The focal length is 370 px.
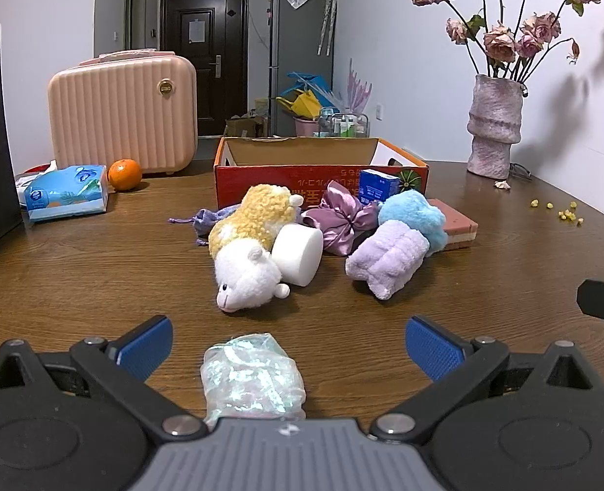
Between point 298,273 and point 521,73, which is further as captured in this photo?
point 521,73

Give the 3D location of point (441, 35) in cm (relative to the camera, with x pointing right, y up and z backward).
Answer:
(59.3, 87.0, -127.2)

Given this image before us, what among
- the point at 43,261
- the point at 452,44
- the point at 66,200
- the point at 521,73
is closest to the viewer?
the point at 43,261

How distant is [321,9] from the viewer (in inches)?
108.00

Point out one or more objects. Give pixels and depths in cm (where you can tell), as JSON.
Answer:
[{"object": "lilac rolled towel", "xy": [388, 261], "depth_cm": 33.2}, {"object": "open red cardboard box", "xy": [322, 178]}, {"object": "purple satin bow", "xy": [339, 217], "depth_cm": 42.5}, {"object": "crinkly pale-green plastic-wrapped pack", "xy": [252, 376], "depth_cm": 19.3}, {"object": "white foam cylinder", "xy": [297, 255], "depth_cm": 33.8}, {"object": "yellow-and-white plush animal", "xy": [250, 244], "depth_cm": 33.0}]

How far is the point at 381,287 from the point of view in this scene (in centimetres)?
33.8

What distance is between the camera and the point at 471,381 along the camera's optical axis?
7.6 cm

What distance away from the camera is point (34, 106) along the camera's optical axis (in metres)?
2.258

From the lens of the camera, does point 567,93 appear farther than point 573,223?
Yes

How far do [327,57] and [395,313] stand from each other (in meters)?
3.156

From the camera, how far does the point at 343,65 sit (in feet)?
8.833

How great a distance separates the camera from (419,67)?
1.498 meters

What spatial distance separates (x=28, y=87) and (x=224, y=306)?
3141mm

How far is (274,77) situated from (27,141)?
226.1cm

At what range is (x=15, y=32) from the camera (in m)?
1.909

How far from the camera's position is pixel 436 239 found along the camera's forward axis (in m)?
0.395

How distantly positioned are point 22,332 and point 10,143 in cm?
318.8

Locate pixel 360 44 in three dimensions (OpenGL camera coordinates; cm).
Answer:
(41.7, 138.0, -223.4)
